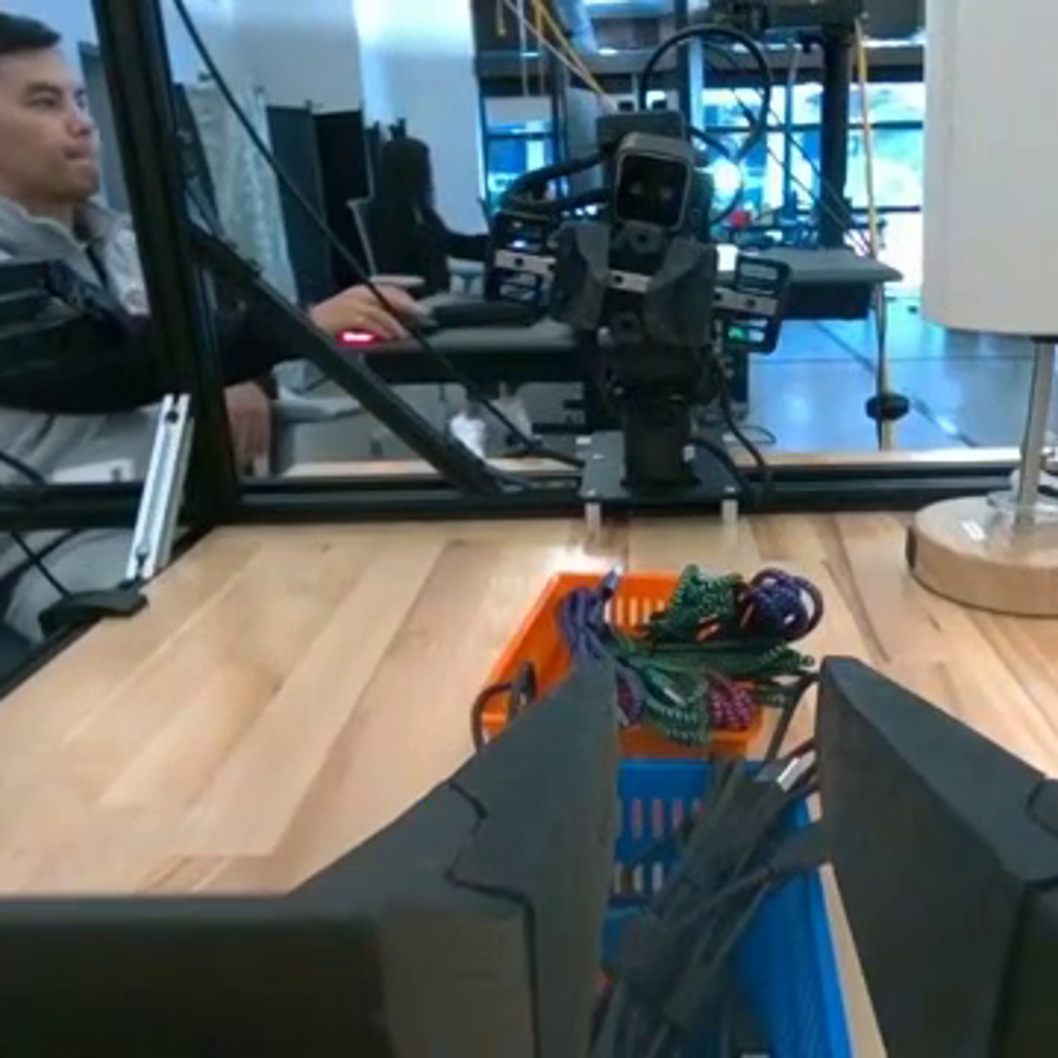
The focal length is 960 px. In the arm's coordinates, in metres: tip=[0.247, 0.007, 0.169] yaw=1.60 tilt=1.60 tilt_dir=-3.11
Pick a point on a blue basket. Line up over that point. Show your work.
Blue basket: at (780, 959)
Going straight down, the gripper lands: below the picture
Error right in the picture ≈ 0.028 m
Error up in the picture ≈ 0.113 m
Picture right, in the arm's axes = (cos(yaw), sin(yaw)) = (cos(1.60), sin(1.60)) = (-0.029, 1.000)
Picture up, in the arm's axes = (-sin(yaw), cos(yaw)) = (-1.000, -0.029)
Move = error right * picture right + error up * picture up = 0.028 * (-0.029, 1.000) + 0.113 * (-1.000, -0.029) = (-0.114, 0.025) m
Goal = tip + move = (0.247, 0.007) + (-0.114, 0.025) = (0.133, 0.032) m
Distance to move = sqrt((-0.114)^2 + 0.025^2) = 0.117 m
Lined up before the move (within 0.02 m)? 0.117 >= 0.02, so no
